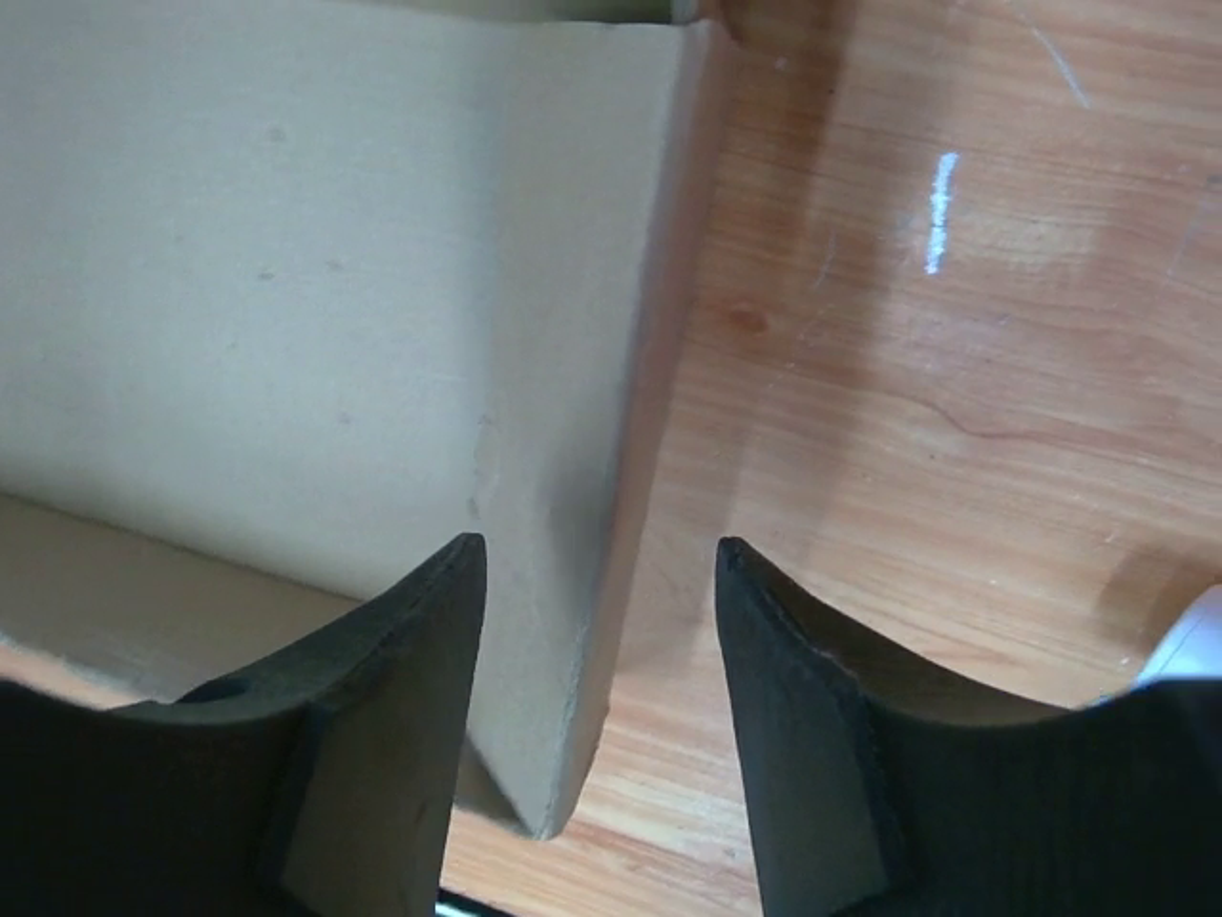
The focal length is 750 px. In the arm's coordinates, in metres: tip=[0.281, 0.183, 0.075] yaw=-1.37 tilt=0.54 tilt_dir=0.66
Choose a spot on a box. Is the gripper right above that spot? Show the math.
Box: pixel (346, 277)
Spot straight below the gripper: (587, 529)
Error right in the image ~ -0.082 m
Error up in the image ~ 0.042 m
Image right, in the arm's axes = (cos(yaw), sin(yaw)) = (cos(-1.37), sin(-1.37)) = (0.199, -0.980)
Image up, in the arm's axes = (-sin(yaw), cos(yaw)) = (0.980, 0.199)
Move = error right * image right + error up * image up = -0.082 * (0.199, -0.980) + 0.042 * (0.980, 0.199) = (0.025, 0.089) m
Target = tip + move = (0.281, 0.183) + (0.025, 0.089) = (0.306, 0.272) m
Distance to move = sqrt(0.025**2 + 0.089**2) = 0.092 m
Lined up (within 0.02 m)? 0.092 >= 0.02, so no
